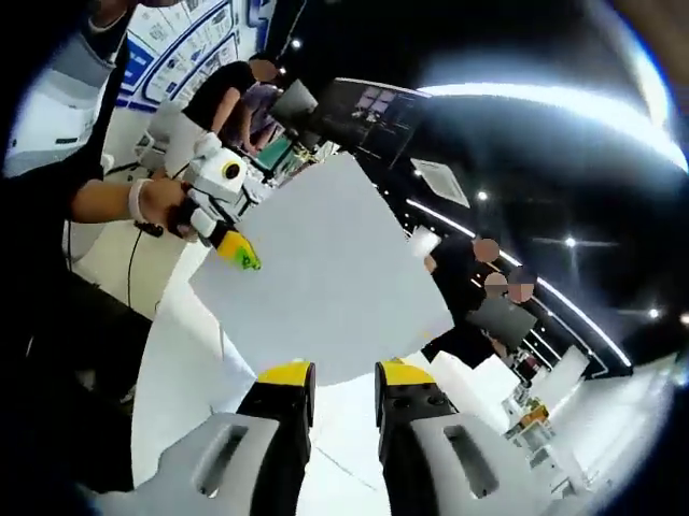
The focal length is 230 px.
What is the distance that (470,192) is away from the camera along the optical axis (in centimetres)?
316.6

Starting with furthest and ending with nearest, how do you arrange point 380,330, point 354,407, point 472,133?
1. point 472,133
2. point 354,407
3. point 380,330

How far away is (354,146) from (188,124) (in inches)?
45.56

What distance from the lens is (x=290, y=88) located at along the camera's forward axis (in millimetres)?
1263

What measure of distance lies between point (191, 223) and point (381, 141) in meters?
0.731

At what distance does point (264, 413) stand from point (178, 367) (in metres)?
0.259

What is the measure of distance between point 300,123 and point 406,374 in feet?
5.926

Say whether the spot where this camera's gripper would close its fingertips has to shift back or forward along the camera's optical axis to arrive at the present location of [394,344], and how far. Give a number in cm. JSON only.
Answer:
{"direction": "forward", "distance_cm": 8.2}

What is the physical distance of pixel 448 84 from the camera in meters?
1.397

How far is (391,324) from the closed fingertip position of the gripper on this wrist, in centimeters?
8.5

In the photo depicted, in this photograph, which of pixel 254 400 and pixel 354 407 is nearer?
pixel 254 400

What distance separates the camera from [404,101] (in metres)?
0.690

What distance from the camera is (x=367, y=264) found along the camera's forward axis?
20.7 cm

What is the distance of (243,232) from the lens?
22.8 cm

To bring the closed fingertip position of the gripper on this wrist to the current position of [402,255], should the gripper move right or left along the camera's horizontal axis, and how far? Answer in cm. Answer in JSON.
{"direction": "right", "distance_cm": 4.1}

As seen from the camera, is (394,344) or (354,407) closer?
(394,344)

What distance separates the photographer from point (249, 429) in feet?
0.161

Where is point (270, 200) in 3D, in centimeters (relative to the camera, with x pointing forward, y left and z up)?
(22.0, 7.6, 6.3)

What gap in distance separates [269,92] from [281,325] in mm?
1946

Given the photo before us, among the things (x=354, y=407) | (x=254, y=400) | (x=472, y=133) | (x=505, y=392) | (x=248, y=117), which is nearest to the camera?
(x=254, y=400)

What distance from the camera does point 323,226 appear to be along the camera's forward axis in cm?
21.2

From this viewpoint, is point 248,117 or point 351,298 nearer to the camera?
point 351,298

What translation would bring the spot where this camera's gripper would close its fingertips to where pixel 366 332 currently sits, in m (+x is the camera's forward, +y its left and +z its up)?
(0.083, -0.010, -0.013)

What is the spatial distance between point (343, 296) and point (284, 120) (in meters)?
1.661

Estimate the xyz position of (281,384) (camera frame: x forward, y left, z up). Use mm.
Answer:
(81, 26, -51)

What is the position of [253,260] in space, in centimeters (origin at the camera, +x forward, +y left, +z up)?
(21.7, 9.2, 0.1)

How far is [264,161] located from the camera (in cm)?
149.7
